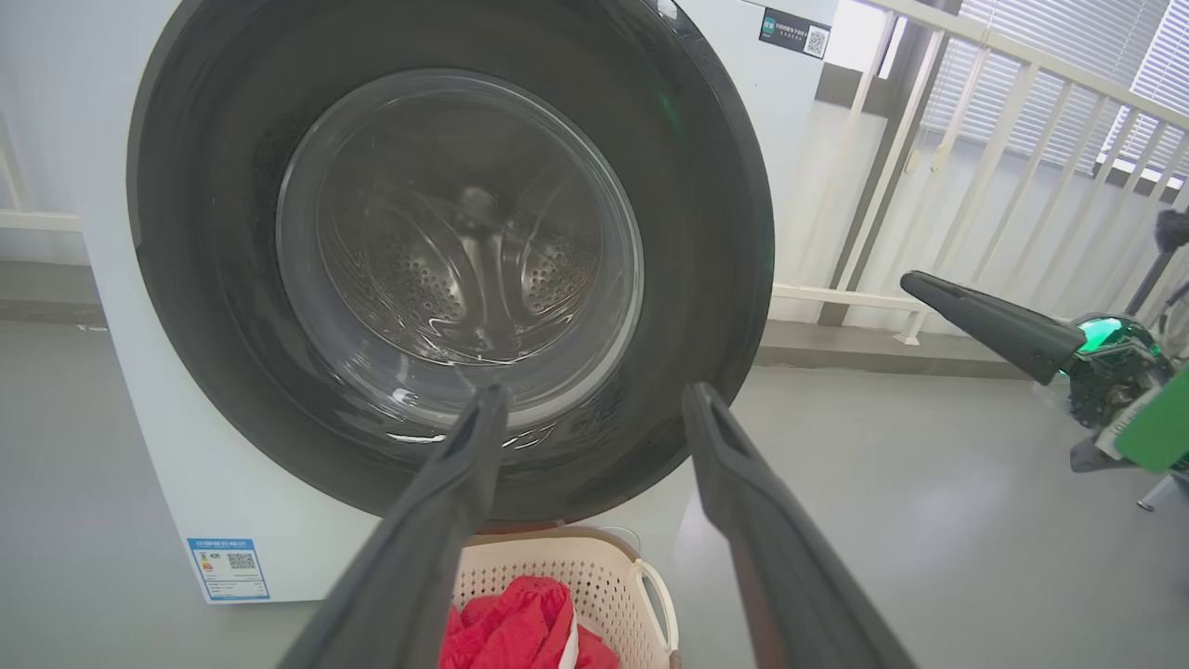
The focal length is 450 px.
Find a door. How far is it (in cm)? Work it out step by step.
Pixel: (697, 233)
Endpoints: (137, 261), (772, 261)
Span in the image = 772 - 137 = 635 px
True span ≈ 47.0 cm
Depth = focal length × true span / span in the image = 450 × 47.0 / 635 = 33.3 cm
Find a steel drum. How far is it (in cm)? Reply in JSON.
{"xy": [437, 280], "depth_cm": 44.0}
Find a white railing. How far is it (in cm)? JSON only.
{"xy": [994, 130], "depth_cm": 139.0}
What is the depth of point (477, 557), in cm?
51.3
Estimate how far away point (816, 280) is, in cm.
163.7
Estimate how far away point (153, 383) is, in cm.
38.5
